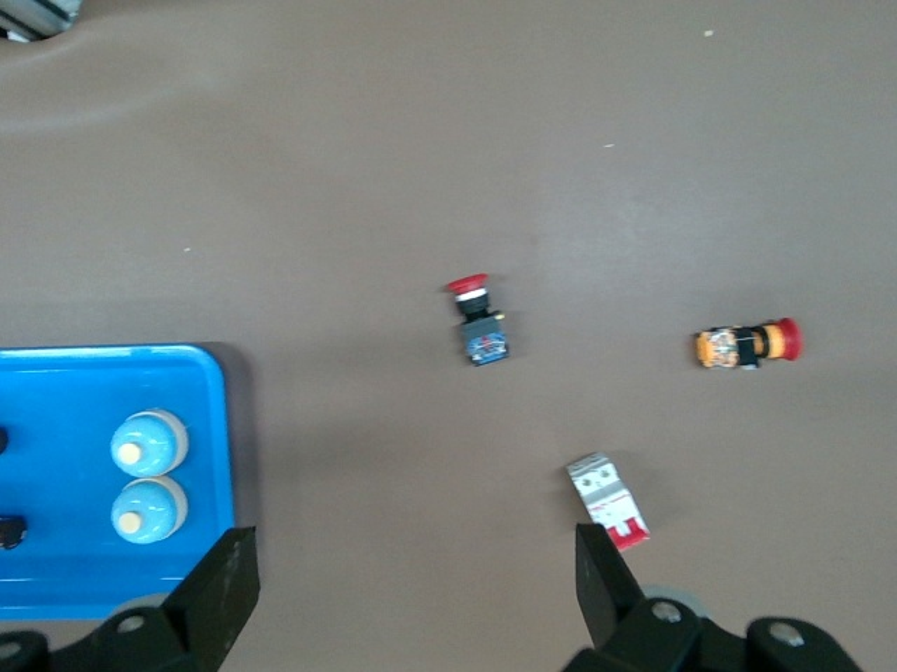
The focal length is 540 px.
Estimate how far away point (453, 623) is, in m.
0.53
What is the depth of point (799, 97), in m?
0.47
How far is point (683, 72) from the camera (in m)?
0.48
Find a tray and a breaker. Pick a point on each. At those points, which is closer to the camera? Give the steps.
Tray: pixel (83, 367), depth ≈ 52.6 cm
Breaker: pixel (608, 501), depth ≈ 45.0 cm
Depths: 45.0 < 52.6
Closer: breaker
